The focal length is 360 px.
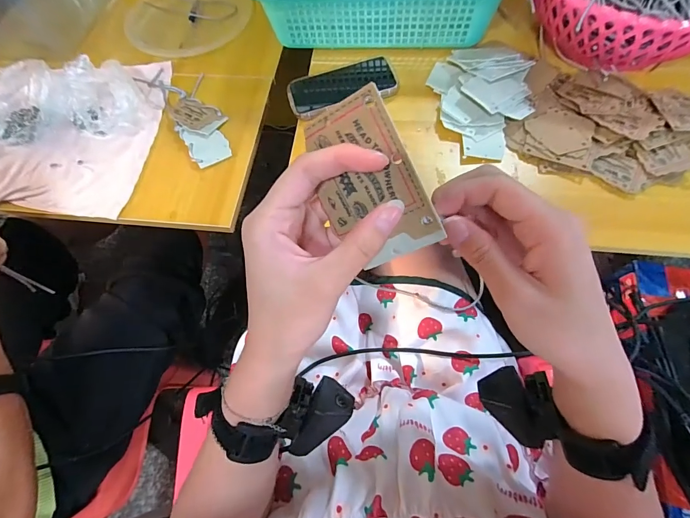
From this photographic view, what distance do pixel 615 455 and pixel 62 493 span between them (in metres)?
0.61

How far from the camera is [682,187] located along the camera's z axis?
44.5 cm

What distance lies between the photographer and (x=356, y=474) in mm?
290

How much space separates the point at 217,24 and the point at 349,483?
0.79 meters

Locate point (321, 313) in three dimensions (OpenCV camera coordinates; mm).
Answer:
(-12, 29, 191)

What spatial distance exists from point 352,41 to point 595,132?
374 mm

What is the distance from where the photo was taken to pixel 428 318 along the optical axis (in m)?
0.45

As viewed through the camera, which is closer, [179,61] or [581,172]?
[581,172]

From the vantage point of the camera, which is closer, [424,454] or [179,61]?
[424,454]

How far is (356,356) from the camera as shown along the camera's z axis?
456mm

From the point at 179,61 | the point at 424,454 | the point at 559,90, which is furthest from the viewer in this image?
the point at 179,61

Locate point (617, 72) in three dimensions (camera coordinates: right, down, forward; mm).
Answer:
(385, -262, 515)

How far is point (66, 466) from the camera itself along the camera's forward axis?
0.46 meters

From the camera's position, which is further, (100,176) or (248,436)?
(100,176)

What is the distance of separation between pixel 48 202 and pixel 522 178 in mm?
670

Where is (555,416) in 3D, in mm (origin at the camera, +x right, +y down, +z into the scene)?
(142, 106, 242)

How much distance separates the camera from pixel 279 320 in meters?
0.19

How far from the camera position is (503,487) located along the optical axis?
1.055ft

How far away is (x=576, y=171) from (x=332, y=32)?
403mm

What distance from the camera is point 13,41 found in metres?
0.75

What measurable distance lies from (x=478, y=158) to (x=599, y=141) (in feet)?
0.50

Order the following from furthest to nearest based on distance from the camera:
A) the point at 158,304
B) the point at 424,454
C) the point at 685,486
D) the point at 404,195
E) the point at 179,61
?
the point at 179,61
the point at 158,304
the point at 685,486
the point at 424,454
the point at 404,195

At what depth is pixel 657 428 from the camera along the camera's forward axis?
15.03 inches
